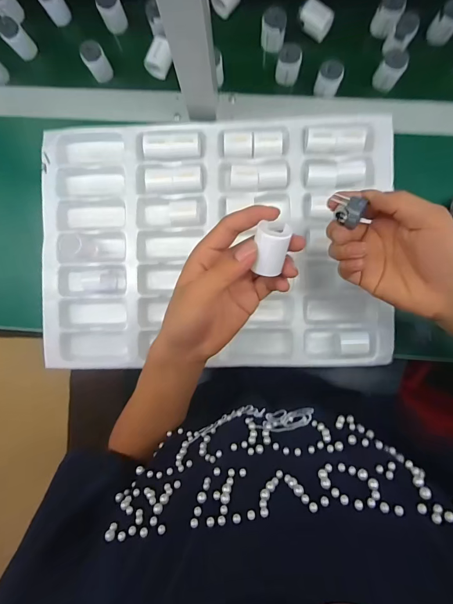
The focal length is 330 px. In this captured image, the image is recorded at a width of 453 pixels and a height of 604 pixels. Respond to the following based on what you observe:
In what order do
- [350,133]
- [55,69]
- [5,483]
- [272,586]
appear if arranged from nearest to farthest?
[272,586]
[350,133]
[5,483]
[55,69]

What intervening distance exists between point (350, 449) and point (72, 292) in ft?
1.28

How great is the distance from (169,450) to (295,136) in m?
0.41

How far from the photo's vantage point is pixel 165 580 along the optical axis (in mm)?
219

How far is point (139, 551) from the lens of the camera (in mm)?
243

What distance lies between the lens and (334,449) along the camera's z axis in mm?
312

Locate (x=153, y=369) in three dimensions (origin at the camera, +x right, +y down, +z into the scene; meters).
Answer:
(-0.076, 0.070, 0.345)

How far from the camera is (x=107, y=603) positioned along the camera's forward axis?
0.718ft

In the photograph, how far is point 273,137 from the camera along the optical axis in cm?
42.3

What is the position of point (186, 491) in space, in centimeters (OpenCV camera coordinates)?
(-3.4, 16.2, 28.7)

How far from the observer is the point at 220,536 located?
0.770 feet

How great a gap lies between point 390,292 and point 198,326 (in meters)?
0.18

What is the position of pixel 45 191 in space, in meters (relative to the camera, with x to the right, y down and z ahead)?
(-0.241, -0.147, 0.445)

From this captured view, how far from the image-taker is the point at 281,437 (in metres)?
0.34

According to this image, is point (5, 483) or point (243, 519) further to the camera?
point (5, 483)

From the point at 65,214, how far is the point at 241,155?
0.25 meters

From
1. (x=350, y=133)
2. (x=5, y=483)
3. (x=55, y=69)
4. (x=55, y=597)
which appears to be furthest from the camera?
(x=55, y=69)

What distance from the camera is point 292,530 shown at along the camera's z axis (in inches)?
9.18

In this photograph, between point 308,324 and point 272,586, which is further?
point 308,324

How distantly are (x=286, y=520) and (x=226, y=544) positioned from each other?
4.4 cm

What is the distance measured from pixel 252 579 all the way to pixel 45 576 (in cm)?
16.4

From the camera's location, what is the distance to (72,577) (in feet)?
0.81

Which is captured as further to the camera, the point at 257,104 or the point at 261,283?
the point at 257,104
